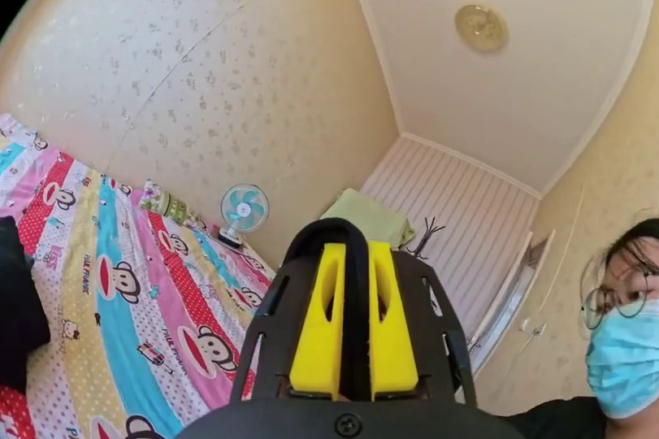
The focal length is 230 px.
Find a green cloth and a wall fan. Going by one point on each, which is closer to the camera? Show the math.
Green cloth: pixel (379, 223), depth ≈ 244.7 cm
Wall fan: pixel (243, 207), depth ≈ 147.4 cm
Compare the depths: 147.4 < 244.7
Closer to the camera: wall fan
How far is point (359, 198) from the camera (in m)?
2.588
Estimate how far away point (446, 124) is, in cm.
232.5
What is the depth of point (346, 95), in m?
1.839
